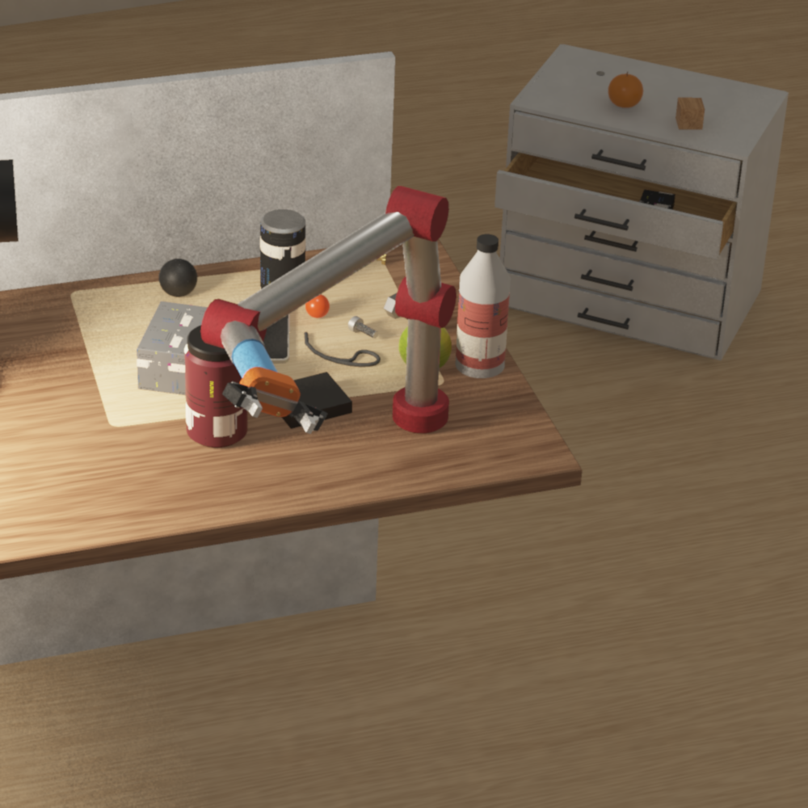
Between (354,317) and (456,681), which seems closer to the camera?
(354,317)

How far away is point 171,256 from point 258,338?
0.959 metres

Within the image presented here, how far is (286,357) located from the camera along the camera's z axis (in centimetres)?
338.7

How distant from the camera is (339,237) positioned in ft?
13.027

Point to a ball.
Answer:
[317, 306]

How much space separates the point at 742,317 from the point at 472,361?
2006 millimetres

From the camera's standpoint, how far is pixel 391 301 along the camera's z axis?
3.481m

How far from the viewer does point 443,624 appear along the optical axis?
14.422 ft

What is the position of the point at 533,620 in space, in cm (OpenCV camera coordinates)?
(23.8, 39.7, 441.4)

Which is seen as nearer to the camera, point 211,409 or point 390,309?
point 211,409

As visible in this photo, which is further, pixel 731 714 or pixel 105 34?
pixel 105 34

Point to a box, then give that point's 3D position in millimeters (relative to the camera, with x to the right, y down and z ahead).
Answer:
(166, 347), at (-325, -77, 3289)

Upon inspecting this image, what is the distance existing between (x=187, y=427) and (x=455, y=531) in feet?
4.829

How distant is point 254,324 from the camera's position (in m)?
3.002

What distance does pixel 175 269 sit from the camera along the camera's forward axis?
3487mm

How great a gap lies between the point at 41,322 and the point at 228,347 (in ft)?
1.872

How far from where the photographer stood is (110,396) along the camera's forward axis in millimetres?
3308

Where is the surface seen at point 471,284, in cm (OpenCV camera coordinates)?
(9.3, -16.4, 329.9)

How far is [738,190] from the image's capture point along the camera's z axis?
4949 millimetres
